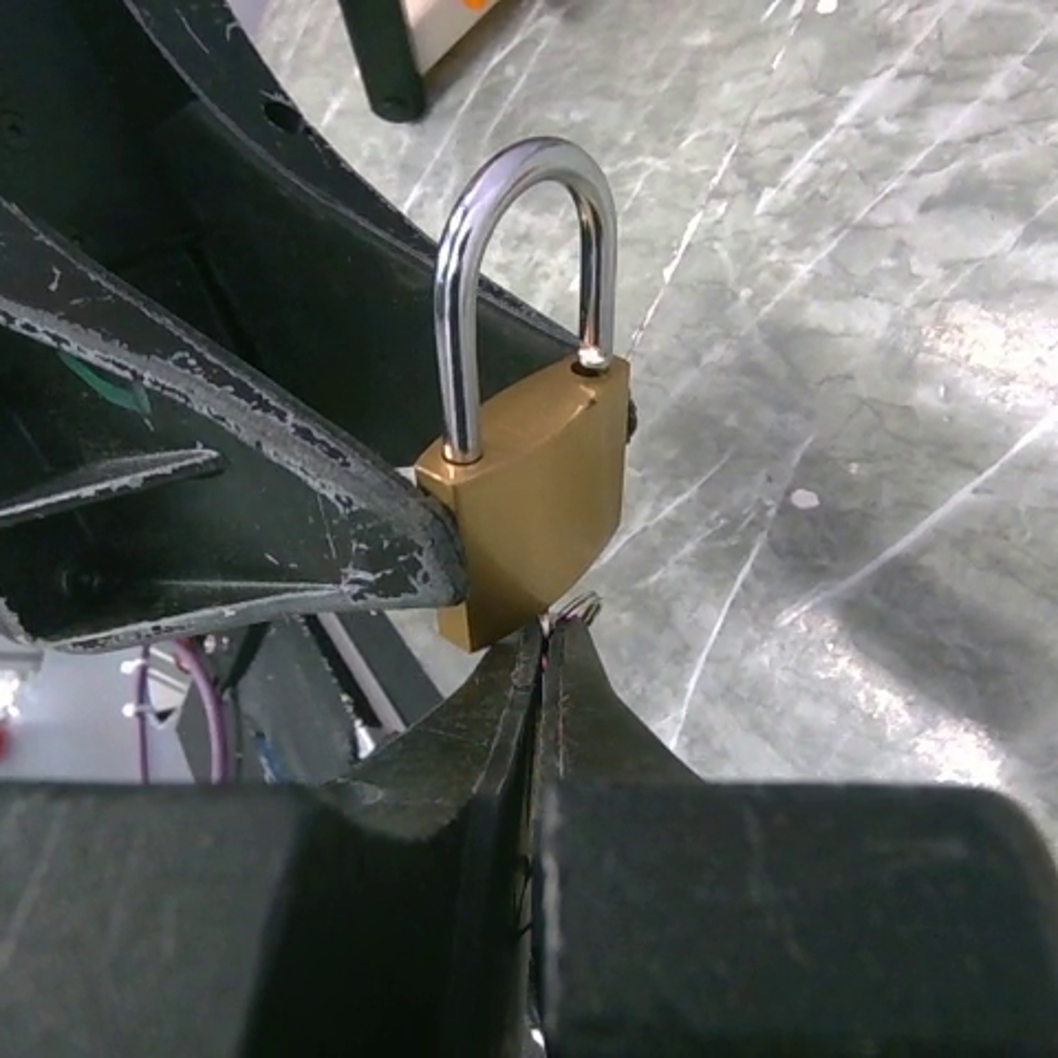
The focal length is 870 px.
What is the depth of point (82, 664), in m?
0.654
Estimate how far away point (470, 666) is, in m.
0.313
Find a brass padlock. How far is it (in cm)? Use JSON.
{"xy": [527, 468], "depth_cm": 11.1}
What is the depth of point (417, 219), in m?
0.396
